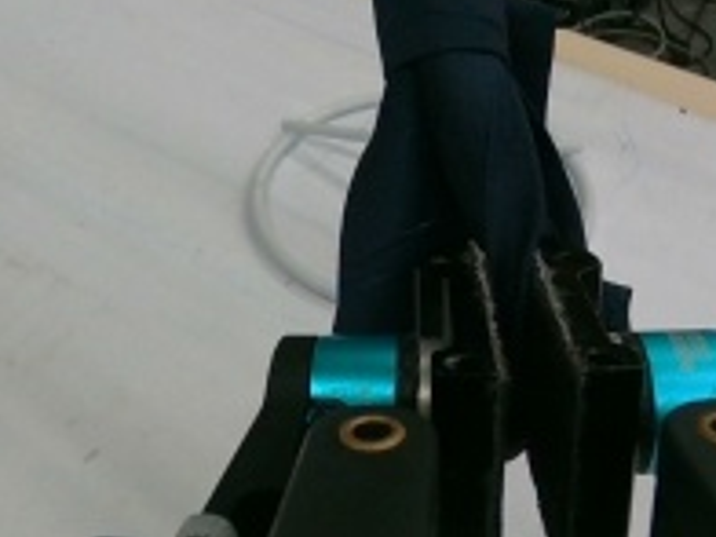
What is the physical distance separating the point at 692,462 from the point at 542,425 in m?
0.03

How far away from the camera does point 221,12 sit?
0.42m

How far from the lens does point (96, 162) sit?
1.106ft

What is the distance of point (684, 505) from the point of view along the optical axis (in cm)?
6.6

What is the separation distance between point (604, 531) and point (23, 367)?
0.22 meters

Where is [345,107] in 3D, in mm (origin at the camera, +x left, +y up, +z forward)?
(5, 71, 351)

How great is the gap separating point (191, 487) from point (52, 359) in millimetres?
70

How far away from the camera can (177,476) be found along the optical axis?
233 millimetres

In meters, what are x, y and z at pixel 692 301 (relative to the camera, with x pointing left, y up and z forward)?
(-0.119, -0.012, 0.274)

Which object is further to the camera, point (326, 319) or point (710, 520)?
point (326, 319)

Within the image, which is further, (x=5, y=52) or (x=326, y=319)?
(x=5, y=52)

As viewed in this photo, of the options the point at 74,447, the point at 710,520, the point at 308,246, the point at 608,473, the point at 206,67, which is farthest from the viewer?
the point at 206,67

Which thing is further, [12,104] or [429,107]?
[12,104]

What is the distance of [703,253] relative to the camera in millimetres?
290

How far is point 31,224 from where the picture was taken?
1.023ft

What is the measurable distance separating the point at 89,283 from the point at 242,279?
0.177 ft

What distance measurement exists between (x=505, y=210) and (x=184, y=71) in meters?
0.31

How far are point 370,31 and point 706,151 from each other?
0.18 metres

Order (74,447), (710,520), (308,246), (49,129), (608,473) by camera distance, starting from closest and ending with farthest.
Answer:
(710,520) < (608,473) < (74,447) < (308,246) < (49,129)

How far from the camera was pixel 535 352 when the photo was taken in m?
0.09

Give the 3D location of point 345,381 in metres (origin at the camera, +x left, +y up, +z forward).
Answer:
(0.001, -0.012, 0.087)

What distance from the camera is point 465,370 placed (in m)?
0.08

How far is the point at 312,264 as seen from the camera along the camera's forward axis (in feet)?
0.95
